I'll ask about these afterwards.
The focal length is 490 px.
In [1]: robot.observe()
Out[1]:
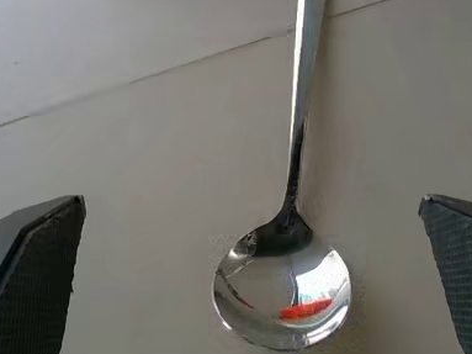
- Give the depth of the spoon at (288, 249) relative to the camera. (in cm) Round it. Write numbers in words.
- Eighteen centimetres.
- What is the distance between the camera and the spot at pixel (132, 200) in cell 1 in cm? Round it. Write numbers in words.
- Nineteen centimetres.
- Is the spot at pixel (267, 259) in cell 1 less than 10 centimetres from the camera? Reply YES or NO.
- NO.
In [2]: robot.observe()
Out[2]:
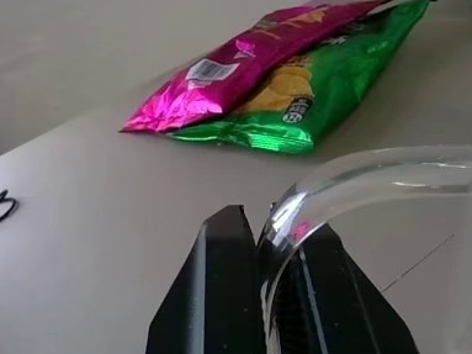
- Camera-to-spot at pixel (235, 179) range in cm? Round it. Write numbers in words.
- Thirty-one centimetres.
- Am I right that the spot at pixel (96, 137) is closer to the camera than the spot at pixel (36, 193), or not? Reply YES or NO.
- NO.
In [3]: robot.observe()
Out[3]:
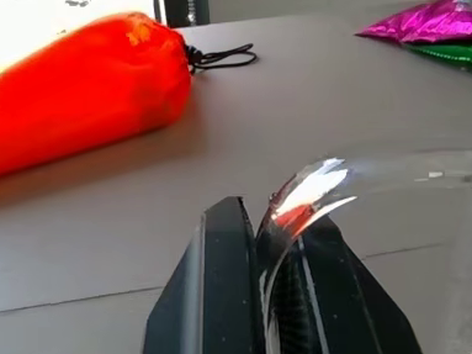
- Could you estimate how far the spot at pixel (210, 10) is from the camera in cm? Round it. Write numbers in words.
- Sixty-nine centimetres.
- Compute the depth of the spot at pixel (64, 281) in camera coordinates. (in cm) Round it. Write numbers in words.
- Twenty centimetres.
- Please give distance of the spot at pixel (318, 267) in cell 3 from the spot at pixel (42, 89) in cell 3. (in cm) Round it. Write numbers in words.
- Twenty-four centimetres.
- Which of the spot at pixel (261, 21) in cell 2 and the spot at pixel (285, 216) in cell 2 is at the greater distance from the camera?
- The spot at pixel (261, 21) in cell 2.
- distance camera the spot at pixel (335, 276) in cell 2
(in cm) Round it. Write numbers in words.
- Seven centimetres.
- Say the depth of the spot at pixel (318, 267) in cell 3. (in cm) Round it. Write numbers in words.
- Seven centimetres.
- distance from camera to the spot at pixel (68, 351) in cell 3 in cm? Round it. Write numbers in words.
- Seventeen centimetres.
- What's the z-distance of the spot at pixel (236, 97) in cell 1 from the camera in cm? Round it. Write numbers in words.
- Twenty-one centimetres.
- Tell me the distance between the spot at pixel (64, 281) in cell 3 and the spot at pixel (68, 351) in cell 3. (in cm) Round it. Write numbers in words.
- Four centimetres.
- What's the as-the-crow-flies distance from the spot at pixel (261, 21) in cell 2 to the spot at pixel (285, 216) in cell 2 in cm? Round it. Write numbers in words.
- Forty-three centimetres.
